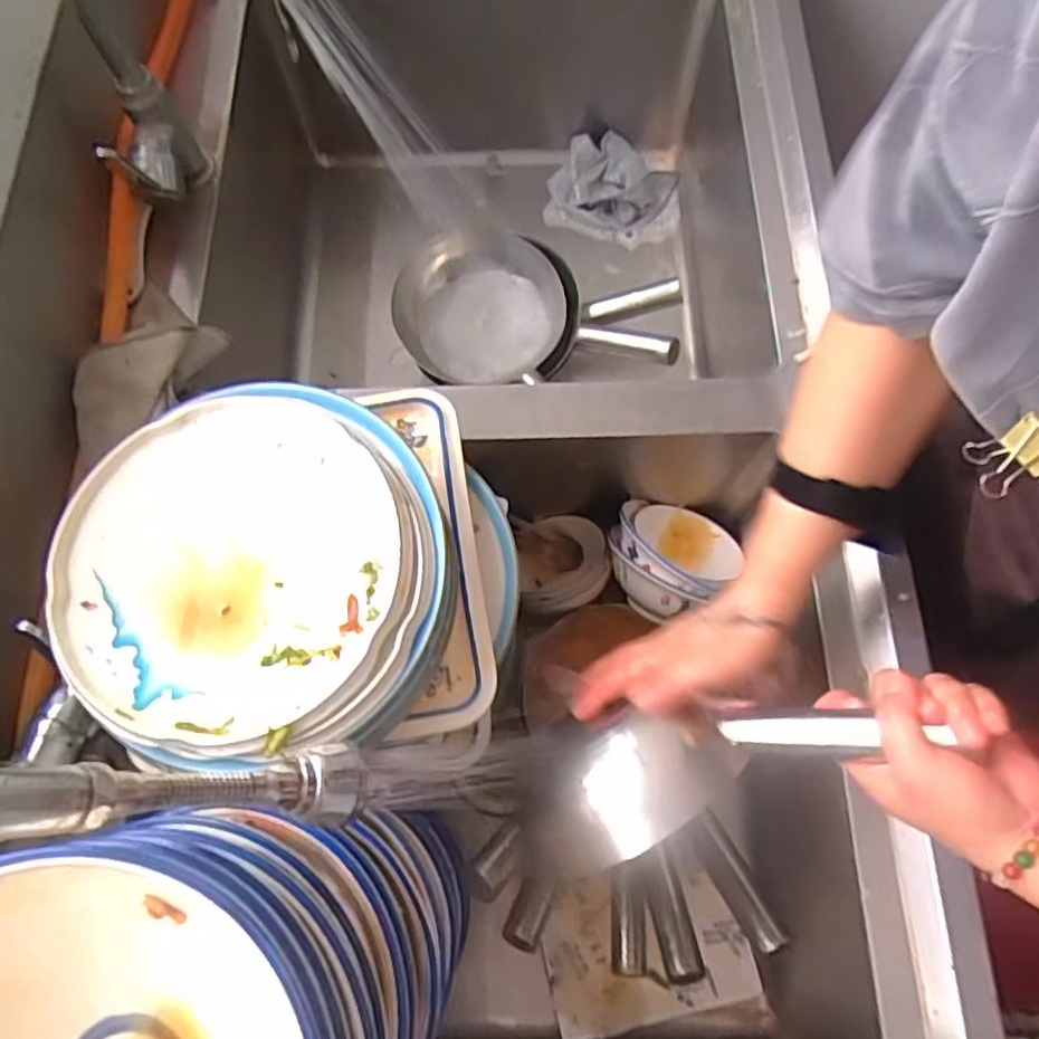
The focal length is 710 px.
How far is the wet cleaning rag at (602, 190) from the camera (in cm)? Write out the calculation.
Endpoints: (543, 212), (679, 212)
Physical size ≈ 17.7 cm
Size in pixels = 679 − 543 = 136 px
Depth = focal length × physical size ÷ size in pixels = 710 × 17.7 ÷ 136 = 92.4 cm
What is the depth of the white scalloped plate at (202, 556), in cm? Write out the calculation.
Endpoints: (222, 398), (222, 757)
Physical size ≈ 22.1 cm
Size in pixels = 757 − 398 = 359 px
Depth = focal length × physical size ÷ size in pixels = 710 × 22.1 ÷ 359 = 43.7 cm
